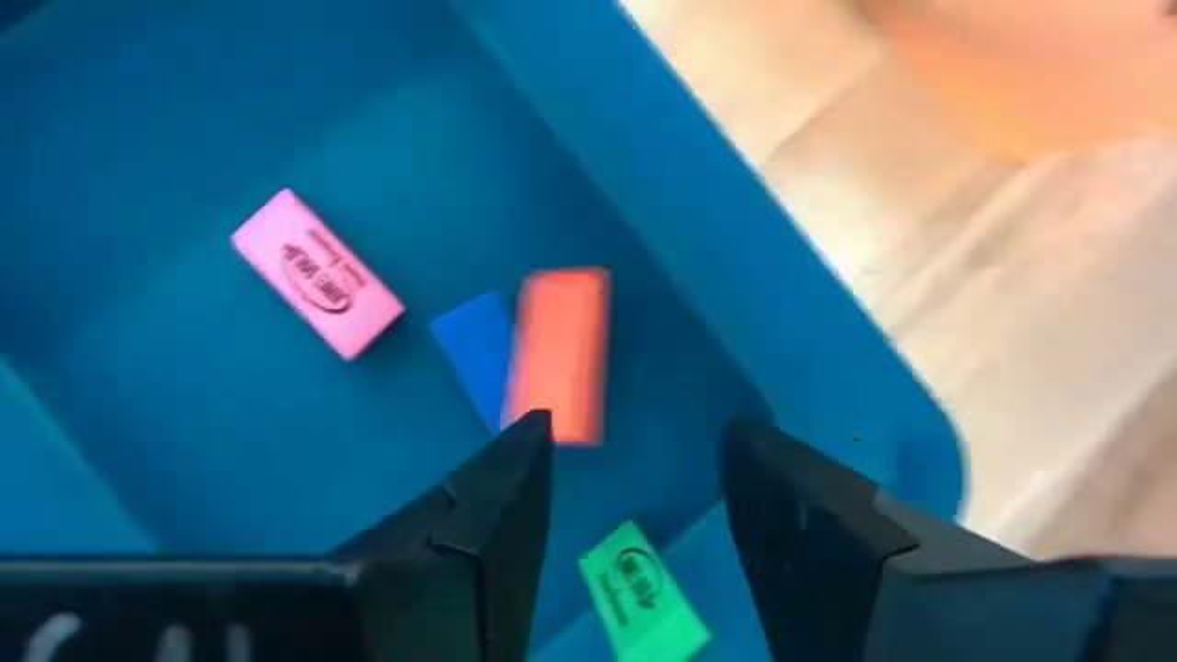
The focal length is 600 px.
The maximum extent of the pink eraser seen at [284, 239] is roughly 2 in.
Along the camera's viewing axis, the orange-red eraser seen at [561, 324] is 6 in out.
